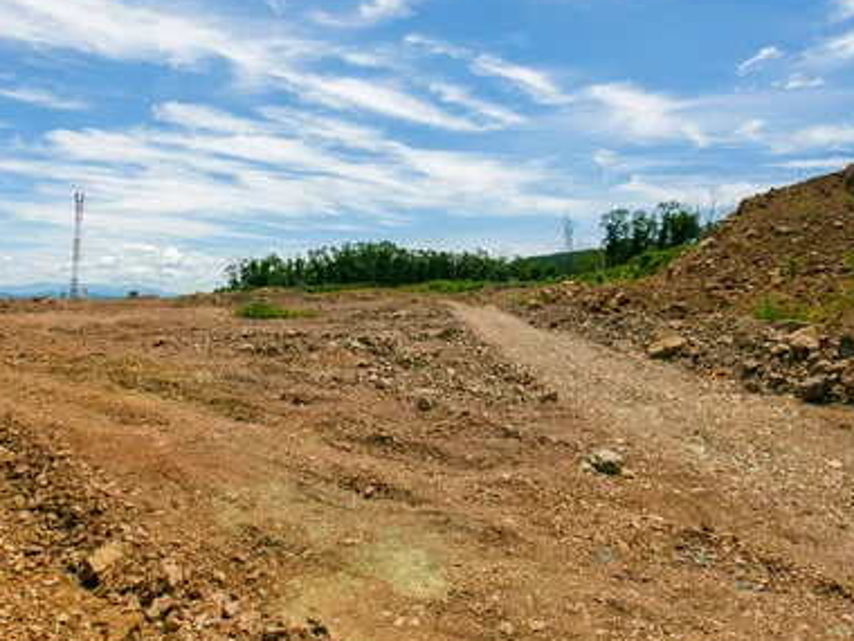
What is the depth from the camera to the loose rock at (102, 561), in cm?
499.2
